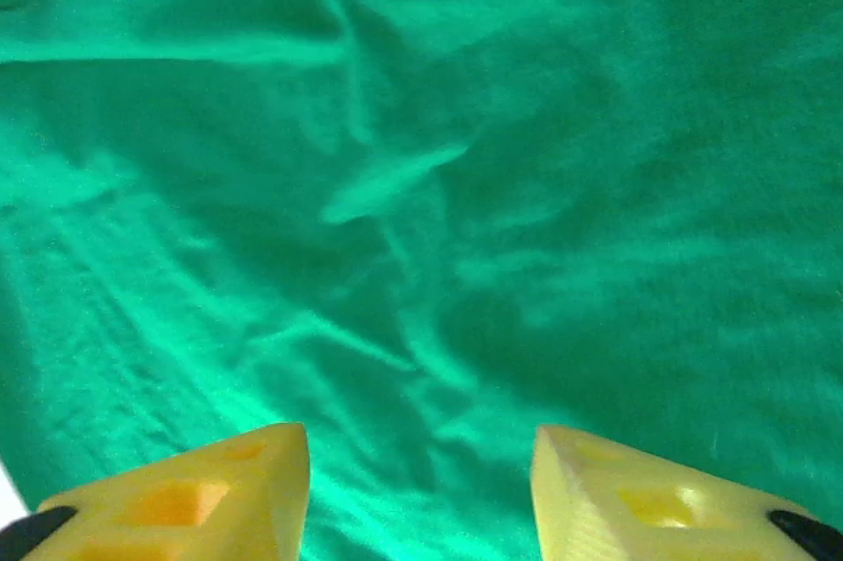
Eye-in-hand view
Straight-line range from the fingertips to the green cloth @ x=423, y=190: 0.079 meters.
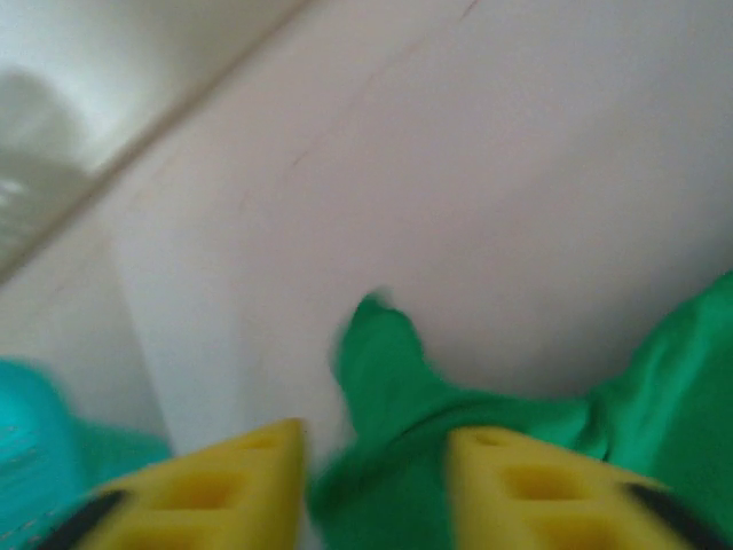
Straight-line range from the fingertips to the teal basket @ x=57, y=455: 0.113 meters.
